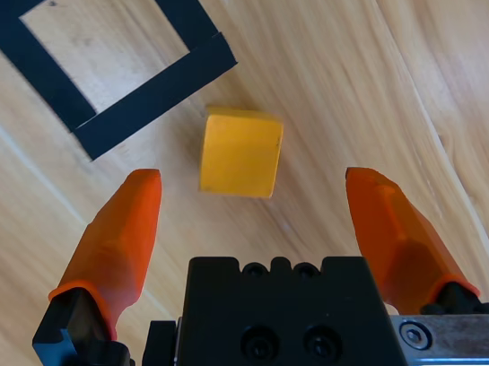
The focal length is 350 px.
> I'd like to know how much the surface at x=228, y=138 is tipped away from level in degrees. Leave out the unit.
2
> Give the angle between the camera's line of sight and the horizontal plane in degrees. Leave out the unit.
70
